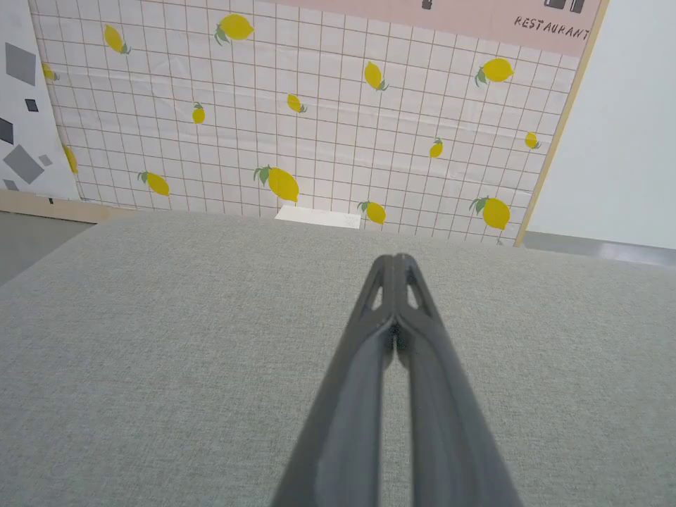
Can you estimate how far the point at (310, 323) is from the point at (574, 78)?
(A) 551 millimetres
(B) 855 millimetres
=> B
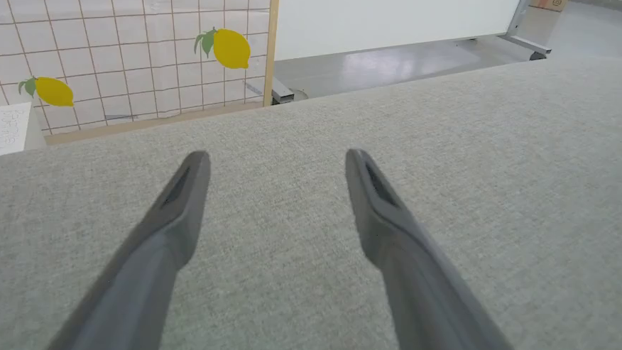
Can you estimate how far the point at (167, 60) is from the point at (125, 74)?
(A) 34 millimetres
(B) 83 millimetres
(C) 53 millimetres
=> B
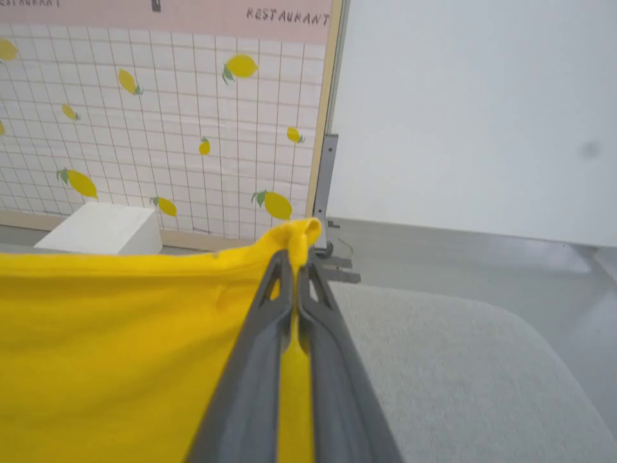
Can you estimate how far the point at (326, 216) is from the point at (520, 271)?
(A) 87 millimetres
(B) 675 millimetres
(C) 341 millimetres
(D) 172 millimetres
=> B
